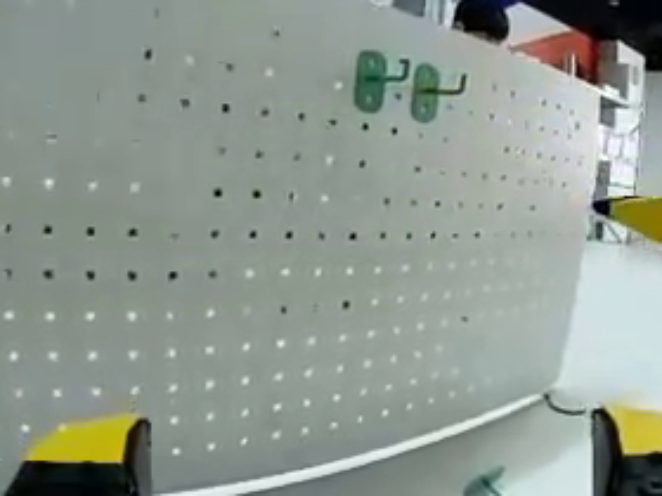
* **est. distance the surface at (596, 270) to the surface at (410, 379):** 1.17 metres
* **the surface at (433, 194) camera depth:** 0.39 metres
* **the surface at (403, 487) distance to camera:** 0.38 metres
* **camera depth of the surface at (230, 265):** 0.31 metres
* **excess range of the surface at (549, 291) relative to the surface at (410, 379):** 0.09 metres
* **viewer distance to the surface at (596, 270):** 1.35 metres
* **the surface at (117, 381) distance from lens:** 0.29 metres
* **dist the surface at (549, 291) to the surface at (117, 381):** 0.43 metres
